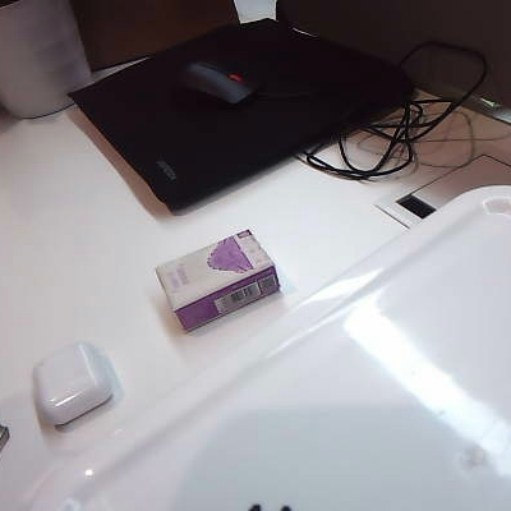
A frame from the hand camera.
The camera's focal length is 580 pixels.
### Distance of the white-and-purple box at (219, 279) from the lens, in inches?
15.7 inches

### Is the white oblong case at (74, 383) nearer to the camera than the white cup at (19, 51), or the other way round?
The white oblong case

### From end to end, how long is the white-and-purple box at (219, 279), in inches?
3.0 inches

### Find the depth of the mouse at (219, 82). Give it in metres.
0.613 metres

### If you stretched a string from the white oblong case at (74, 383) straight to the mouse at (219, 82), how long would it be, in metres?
0.381 metres

